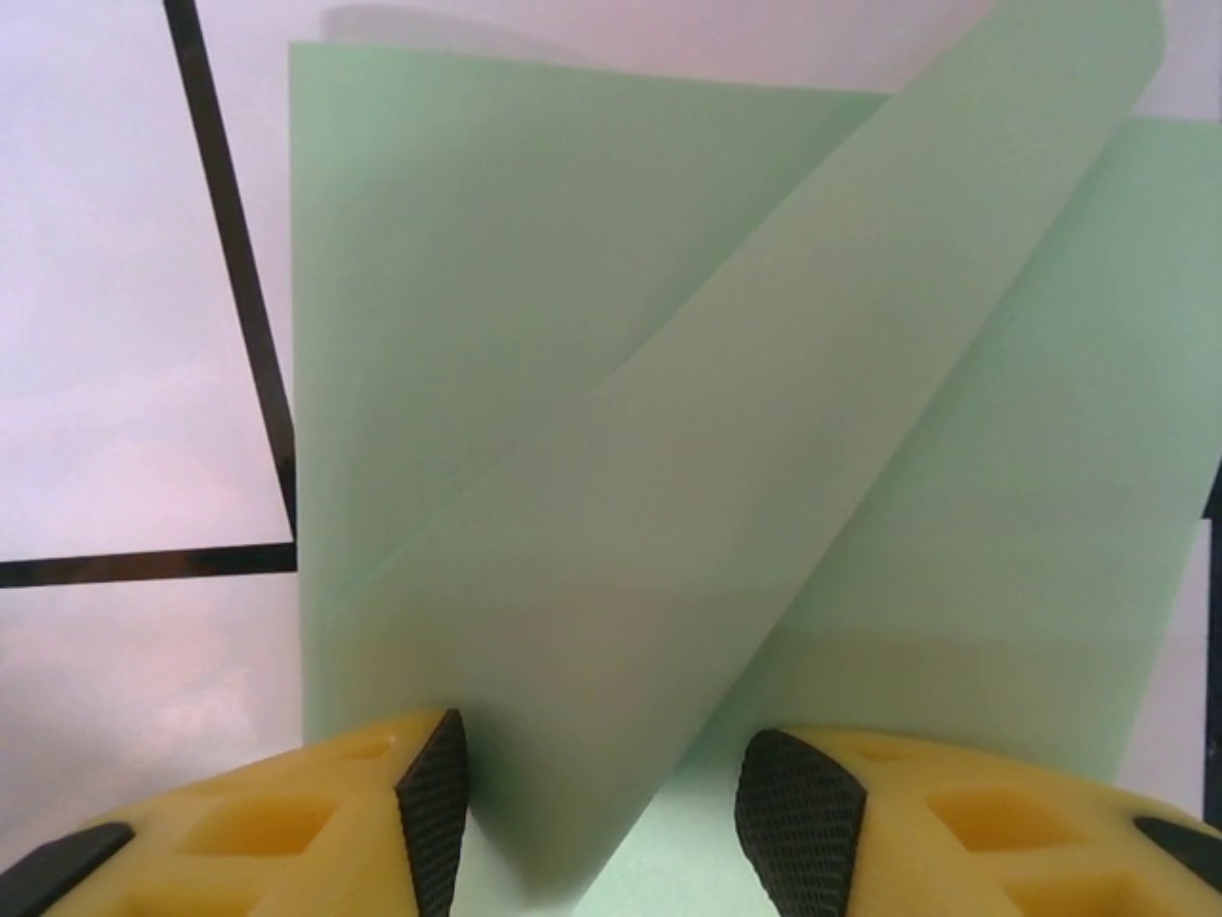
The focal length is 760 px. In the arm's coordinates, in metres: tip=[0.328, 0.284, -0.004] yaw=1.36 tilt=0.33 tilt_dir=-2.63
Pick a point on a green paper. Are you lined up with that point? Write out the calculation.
Green paper: pixel (499, 243)
Spot straight below the gripper: (627, 745)
Error right in the picture ~ -0.010 m
Error up in the picture ~ 0.059 m
Picture right, in the arm's axes = (cos(yaw), sin(yaw)) = (cos(1.36), sin(1.36)) = (0.209, 0.978)
Picture up, in the arm's axes = (-sin(yaw), cos(yaw)) = (-0.978, 0.209)
Move = error right * picture right + error up * picture up = -0.010 * (0.209, 0.978) + 0.059 * (-0.978, 0.209) = (-0.060, 0.003) m
Target = tip + move = (0.328, 0.284) + (-0.060, 0.003) = (0.268, 0.287) m
Length of the move = sqrt((-0.060)**2 + 0.003**2) = 0.060 m
Lined up (within 0.02 m)? 0.060 >= 0.02, so no
